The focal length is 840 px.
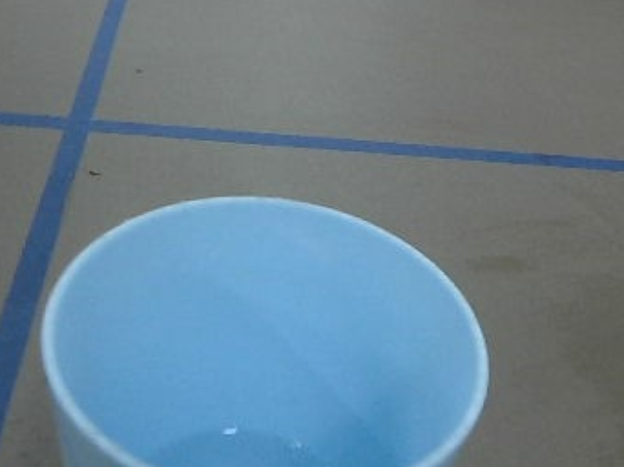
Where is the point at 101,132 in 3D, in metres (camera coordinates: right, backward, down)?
(-0.090, -0.359, -0.043)

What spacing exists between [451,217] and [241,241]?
0.177 m

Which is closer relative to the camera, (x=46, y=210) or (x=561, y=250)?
(x=46, y=210)

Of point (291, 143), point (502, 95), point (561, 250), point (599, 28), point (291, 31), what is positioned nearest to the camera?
point (561, 250)

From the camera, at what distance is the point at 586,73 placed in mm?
487

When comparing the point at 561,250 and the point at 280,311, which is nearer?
the point at 280,311

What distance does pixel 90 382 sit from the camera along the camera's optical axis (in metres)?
0.169

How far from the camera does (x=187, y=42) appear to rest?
1.458 ft

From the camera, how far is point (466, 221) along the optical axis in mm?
341

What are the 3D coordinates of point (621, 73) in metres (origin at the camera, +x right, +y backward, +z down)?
(0.183, -0.495, -0.095)

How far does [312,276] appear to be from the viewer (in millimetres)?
186

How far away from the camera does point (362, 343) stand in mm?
189

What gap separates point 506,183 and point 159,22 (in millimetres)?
214

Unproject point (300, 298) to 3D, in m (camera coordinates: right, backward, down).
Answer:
(-0.003, -0.190, 0.014)

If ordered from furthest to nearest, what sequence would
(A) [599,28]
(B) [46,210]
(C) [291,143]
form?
(A) [599,28]
(C) [291,143]
(B) [46,210]

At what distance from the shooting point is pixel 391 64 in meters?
0.457

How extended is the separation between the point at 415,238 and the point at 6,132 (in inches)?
6.87

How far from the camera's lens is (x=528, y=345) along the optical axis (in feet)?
0.937

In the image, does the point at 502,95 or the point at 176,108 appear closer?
the point at 176,108

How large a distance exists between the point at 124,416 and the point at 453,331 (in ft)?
0.253

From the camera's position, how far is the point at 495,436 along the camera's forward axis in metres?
0.251

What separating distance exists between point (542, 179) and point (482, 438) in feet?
0.533

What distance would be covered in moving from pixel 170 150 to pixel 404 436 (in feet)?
0.671
